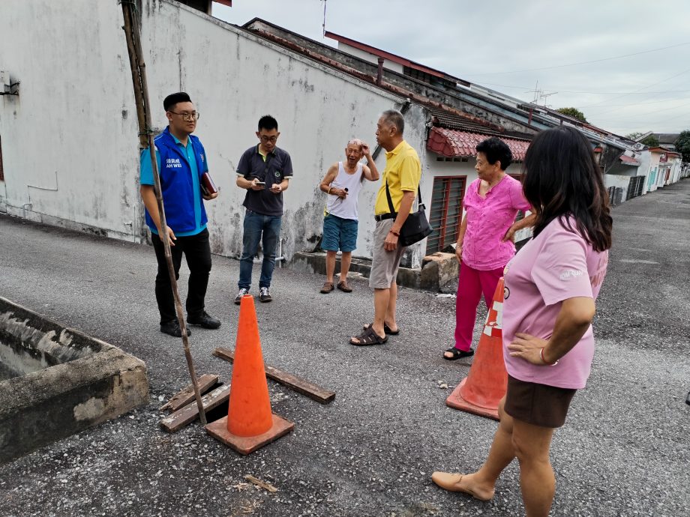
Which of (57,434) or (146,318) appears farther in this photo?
(146,318)

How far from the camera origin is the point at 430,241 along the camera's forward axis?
7.54m

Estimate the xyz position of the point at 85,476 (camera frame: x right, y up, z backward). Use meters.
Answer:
(-1.40, -1.18, -2.49)

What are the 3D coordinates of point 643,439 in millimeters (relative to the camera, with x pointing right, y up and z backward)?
(1966, -1191, -3049)

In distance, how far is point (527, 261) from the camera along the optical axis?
1.81 meters

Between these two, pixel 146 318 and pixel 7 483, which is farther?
pixel 146 318

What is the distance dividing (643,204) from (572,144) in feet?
90.5

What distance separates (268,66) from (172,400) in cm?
579

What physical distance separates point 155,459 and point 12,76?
461 inches

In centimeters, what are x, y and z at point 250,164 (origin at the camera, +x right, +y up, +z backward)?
(-106, 106, -523)

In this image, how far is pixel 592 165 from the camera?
1.80 meters

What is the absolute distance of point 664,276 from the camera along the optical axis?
7.95 metres

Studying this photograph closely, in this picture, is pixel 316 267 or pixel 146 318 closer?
pixel 146 318

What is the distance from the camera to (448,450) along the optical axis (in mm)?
2830

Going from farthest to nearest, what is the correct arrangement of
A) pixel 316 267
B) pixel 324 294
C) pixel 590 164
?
pixel 316 267 → pixel 324 294 → pixel 590 164

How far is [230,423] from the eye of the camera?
2842 millimetres

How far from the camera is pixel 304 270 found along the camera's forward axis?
24.3 feet

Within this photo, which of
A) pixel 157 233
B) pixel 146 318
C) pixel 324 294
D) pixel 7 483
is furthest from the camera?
pixel 324 294

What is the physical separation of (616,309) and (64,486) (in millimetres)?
6195

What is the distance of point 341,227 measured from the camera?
239 inches

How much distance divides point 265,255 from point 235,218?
2961 millimetres

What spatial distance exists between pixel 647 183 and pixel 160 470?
41.2 m

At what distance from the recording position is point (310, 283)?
261 inches
